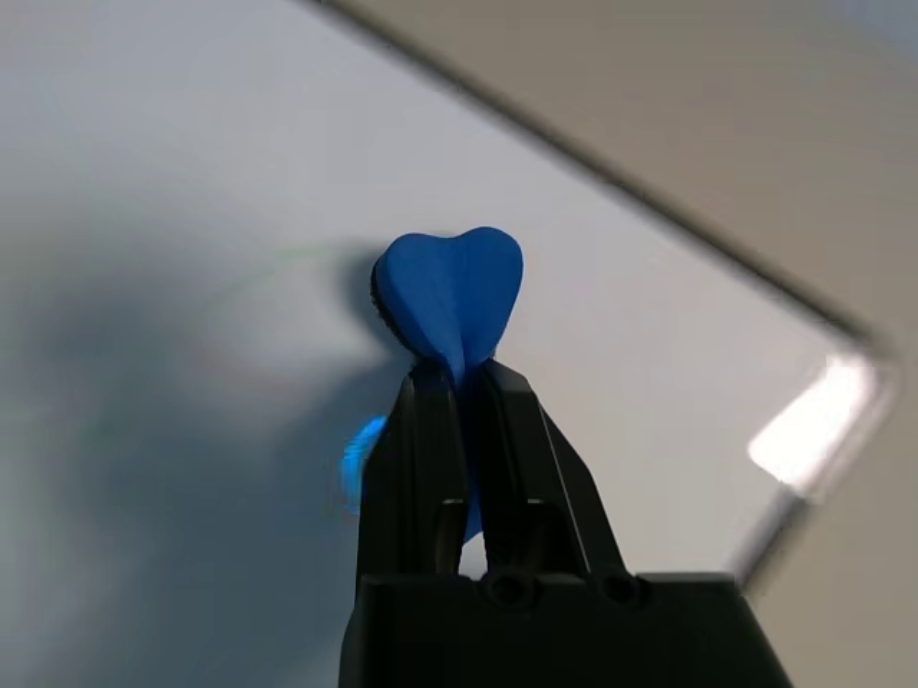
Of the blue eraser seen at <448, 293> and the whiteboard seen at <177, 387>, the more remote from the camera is the whiteboard.
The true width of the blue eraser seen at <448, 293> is 3.7 cm.
